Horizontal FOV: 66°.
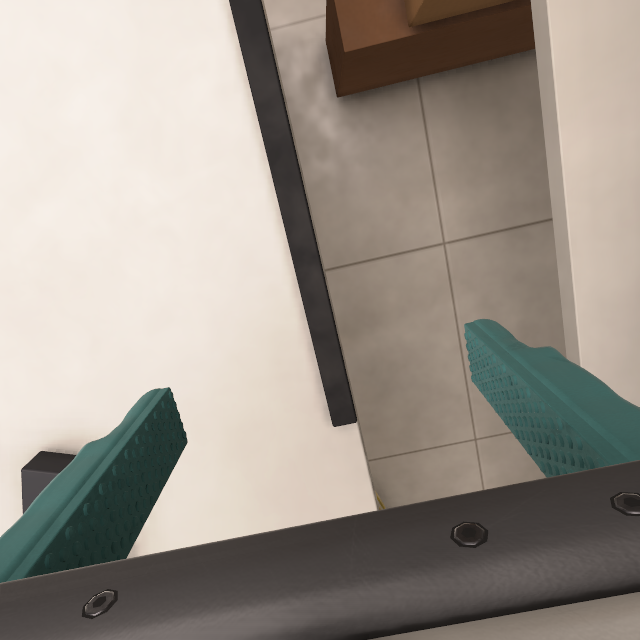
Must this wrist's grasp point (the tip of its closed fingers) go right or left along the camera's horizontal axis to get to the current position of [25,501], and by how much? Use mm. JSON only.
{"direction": "left", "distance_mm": 231}

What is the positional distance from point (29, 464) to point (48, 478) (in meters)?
0.020

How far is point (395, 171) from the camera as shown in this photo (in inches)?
41.33

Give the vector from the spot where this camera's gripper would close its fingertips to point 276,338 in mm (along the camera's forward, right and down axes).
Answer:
(191, -34, -10)

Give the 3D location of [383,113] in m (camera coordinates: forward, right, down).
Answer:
(1.019, 0.132, -0.430)

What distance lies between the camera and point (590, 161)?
0.487 metres

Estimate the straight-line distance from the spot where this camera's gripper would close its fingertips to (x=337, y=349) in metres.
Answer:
0.185

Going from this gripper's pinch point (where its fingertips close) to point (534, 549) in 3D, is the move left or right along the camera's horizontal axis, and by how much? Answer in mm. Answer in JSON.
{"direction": "right", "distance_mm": 25}

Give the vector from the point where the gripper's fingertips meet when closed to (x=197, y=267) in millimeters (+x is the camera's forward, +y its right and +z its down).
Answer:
(177, -91, -63)

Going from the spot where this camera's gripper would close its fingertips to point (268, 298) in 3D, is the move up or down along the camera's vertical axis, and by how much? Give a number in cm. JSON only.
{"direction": "up", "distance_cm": 4.0}

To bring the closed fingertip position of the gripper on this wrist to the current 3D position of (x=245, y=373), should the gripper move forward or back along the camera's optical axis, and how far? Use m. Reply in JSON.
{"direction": "forward", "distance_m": 0.199}

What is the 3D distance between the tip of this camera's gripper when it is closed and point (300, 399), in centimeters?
20.9

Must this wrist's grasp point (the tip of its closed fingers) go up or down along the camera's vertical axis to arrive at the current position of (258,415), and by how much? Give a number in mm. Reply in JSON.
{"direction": "down", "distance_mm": 52}

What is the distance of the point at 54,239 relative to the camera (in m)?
0.356

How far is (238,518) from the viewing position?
0.418m

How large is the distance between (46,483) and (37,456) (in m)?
0.027

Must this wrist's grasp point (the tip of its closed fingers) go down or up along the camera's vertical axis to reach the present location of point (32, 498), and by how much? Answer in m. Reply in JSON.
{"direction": "down", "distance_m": 0.115}

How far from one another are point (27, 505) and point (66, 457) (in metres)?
0.044

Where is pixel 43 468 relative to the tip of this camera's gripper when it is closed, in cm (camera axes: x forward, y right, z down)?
(19.4, -21.4, 9.1)

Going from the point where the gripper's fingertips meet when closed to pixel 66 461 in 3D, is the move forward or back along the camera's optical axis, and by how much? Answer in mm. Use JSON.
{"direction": "forward", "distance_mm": 207}
